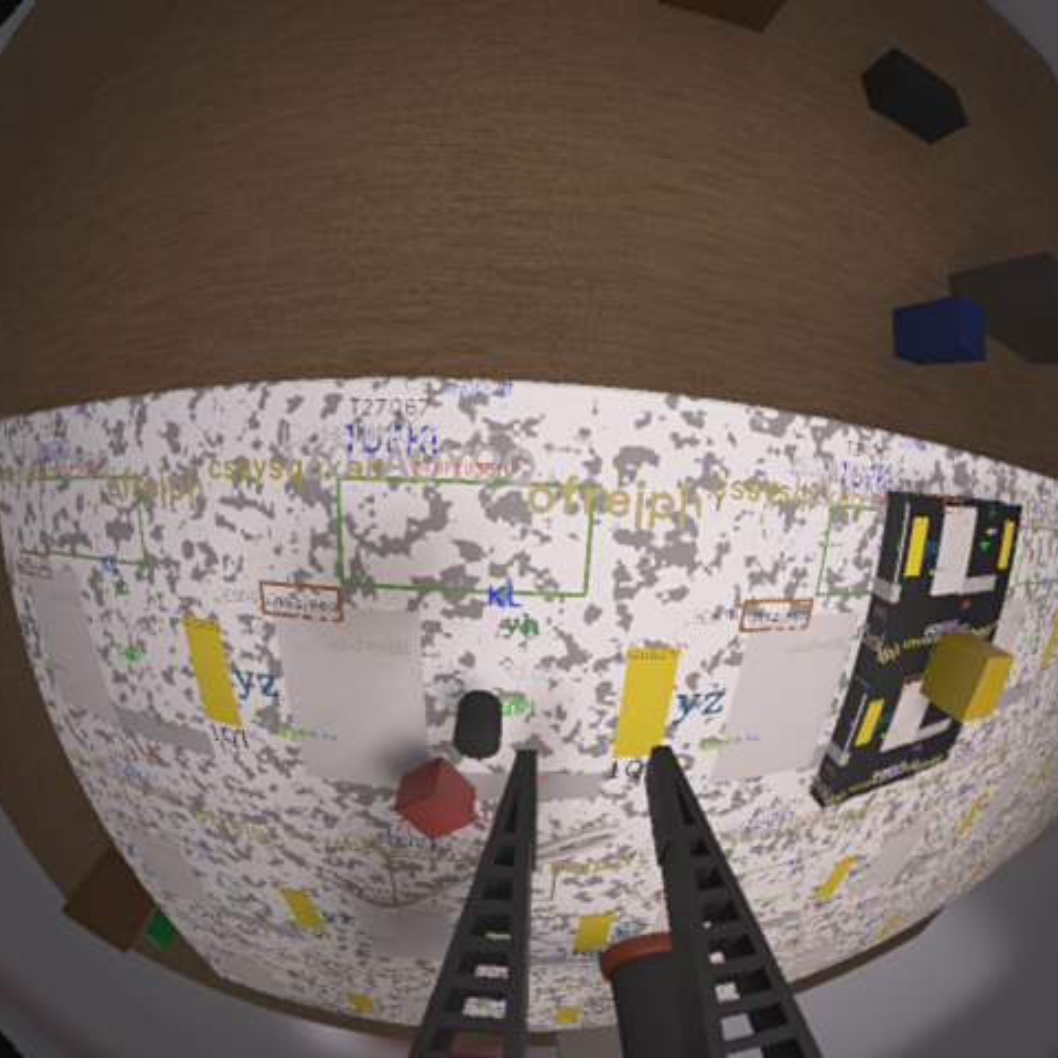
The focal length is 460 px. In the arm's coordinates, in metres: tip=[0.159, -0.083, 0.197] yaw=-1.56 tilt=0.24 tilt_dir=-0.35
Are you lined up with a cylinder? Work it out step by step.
Cylinder: pixel (479, 726)
Where the gripper would land: (555, 610)
Gap right in the picture: about -0.040 m
Gap up in the picture: about -0.047 m
Picture right, in the arm's axes = (cos(yaw), sin(yaw)) = (cos(-1.56), sin(-1.56)) = (0.011, -1.000)
Picture up, in the arm's axes = (-sin(yaw), cos(yaw)) = (1.000, 0.011)
Move = gap right * picture right + gap up * picture up = -0.040 * (0.011, -1.000) + (-0.047) * (1.000, 0.011) = (-0.047, 0.039) m
New position = tip + move = (0.159, -0.083) + (-0.047, 0.039) = (0.112, -0.044) m
Distance to move = sqrt((-0.047)^2 + 0.039^2) = 0.061 m
Lined up (within 0.02 m)? 0.061 >= 0.02, so no
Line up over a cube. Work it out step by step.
Cube: pixel (435, 799)
Where the gripper would land: (555, 610)
Gap right in the picture: about -0.067 m
Gap up in the picture: about -0.094 m
Picture right, in the arm's axes = (cos(yaw), sin(yaw)) = (cos(-1.56), sin(-1.56)) = (0.011, -1.000)
Picture up, in the arm's axes = (-sin(yaw), cos(yaw)) = (1.000, 0.011)
Move = gap right * picture right + gap up * picture up = -0.067 * (0.011, -1.000) + (-0.094) * (1.000, 0.011) = (-0.095, 0.066) m
New position = tip + move = (0.159, -0.083) + (-0.095, 0.066) = (0.064, -0.017) m
Distance to move = sqrt((-0.095)^2 + 0.066^2) = 0.116 m
Lined up before moving (within 0.02 m)? 0.116 >= 0.02, so no
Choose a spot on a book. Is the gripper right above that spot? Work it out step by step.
Book: pixel (902, 631)
Where the gripper would land: (555, 610)
Gap right in the picture: about 0.218 m
Gap up in the picture: about -0.025 m
Picture right, in the arm's axes = (cos(yaw), sin(yaw)) = (cos(-1.56), sin(-1.56)) = (0.011, -1.000)
Picture up, in the arm's axes = (-sin(yaw), cos(yaw)) = (1.000, 0.011)
Move = gap right * picture right + gap up * picture up = 0.218 * (0.011, -1.000) + (-0.025) * (1.000, 0.011) = (-0.023, -0.218) m
New position = tip + move = (0.159, -0.083) + (-0.023, -0.218) = (0.136, -0.301) m
Distance to move = sqrt((-0.023)^2 + (-0.218)^2) = 0.219 m
Lined up (within 0.02 m)? 0.219 >= 0.02, so no
